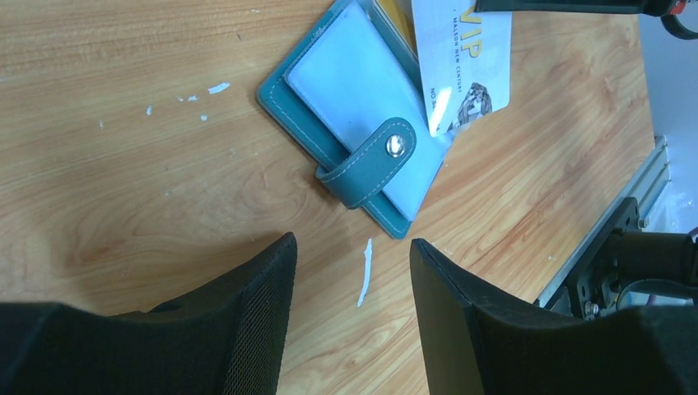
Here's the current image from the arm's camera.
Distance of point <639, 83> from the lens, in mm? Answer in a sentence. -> Point <639, 83> appears at a camera distance of 473 mm.
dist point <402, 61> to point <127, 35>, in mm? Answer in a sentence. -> From point <402, 61> to point <127, 35> it is 122 mm.
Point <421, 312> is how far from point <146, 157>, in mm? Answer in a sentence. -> Going straight from point <146, 157> to point <421, 312> covers 109 mm.
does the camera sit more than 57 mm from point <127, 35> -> yes
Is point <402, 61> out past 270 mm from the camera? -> no
